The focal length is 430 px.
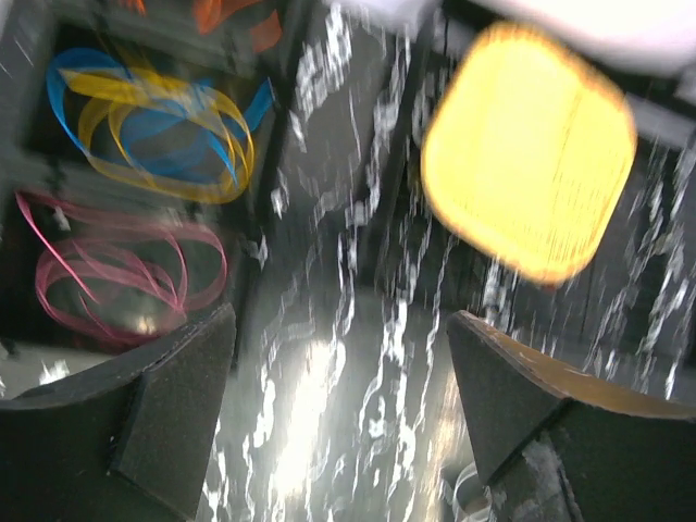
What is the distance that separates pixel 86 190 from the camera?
0.28m

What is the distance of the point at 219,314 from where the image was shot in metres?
0.13

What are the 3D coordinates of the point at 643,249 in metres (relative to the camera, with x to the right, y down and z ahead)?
(0.349, -0.018, 0.499)

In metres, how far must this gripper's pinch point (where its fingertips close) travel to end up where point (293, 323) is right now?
0.25

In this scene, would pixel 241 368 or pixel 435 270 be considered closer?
pixel 241 368

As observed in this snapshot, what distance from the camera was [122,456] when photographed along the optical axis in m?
0.07

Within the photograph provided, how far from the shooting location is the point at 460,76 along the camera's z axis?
1.253ft

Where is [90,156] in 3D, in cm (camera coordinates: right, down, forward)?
(-21.9, -9.2, 35.5)

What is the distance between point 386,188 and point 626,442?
377 millimetres

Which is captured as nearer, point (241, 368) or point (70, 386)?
point (70, 386)

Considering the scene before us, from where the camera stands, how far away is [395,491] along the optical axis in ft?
1.36

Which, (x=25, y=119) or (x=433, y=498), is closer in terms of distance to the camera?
(x=25, y=119)

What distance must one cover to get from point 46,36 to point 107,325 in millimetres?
217

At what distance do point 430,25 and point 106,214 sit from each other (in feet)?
1.05

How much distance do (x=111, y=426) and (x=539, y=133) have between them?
439mm

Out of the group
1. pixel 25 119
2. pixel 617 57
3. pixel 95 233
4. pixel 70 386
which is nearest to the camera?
pixel 70 386

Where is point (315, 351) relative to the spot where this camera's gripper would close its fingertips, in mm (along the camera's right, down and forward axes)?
(-30, 62, 250)

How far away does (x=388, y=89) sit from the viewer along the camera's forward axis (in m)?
0.43

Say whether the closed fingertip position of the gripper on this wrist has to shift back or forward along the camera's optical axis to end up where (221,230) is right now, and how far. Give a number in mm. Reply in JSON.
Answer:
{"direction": "forward", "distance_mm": 163}

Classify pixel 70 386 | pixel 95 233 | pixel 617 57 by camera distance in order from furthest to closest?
pixel 617 57, pixel 95 233, pixel 70 386

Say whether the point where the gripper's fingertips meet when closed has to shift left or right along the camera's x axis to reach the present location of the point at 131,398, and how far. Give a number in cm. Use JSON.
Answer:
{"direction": "left", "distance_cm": 3.7}

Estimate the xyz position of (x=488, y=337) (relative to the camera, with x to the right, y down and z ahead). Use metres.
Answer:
(0.038, 0.020, 0.115)

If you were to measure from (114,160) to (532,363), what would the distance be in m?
0.38

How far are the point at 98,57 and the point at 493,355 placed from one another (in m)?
0.36

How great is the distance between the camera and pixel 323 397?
0.40 metres

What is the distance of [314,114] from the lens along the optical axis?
40.7 centimetres

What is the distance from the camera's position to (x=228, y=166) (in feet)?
1.25
